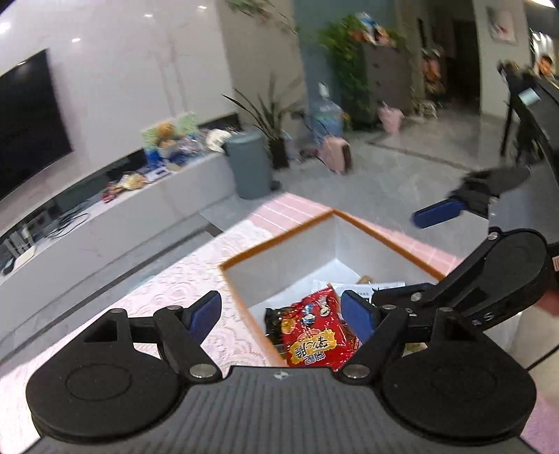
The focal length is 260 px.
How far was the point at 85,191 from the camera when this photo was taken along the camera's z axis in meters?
1.318

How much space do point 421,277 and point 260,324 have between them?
0.237m

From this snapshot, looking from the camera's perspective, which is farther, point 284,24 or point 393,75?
point 393,75

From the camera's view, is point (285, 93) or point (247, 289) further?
point (285, 93)

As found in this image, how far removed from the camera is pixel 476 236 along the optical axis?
1.019 m

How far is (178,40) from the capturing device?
49.39 inches

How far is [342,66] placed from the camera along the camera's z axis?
6.643 ft

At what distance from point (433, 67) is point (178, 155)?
417.9cm

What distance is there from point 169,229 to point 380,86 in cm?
234.5

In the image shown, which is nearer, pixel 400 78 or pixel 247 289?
pixel 247 289

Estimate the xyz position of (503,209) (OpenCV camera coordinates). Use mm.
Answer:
(148, -16, 125)

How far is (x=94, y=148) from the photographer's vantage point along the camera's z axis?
3.977ft

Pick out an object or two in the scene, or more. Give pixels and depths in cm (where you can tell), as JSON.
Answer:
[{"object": "pink lace cloth", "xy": [168, 297]}, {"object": "orange-rimmed white box", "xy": [276, 258], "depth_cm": 39.7}, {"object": "red snack bag", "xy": [316, 332], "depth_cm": 29.3}, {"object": "grey bin", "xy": [248, 164], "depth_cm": 147.8}]

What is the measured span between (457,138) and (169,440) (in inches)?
112.63

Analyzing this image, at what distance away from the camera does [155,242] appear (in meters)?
1.412

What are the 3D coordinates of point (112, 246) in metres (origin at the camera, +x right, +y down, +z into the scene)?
(-0.977, 0.074, 1.281)

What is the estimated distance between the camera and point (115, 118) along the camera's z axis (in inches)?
48.46

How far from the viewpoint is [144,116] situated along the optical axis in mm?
1352
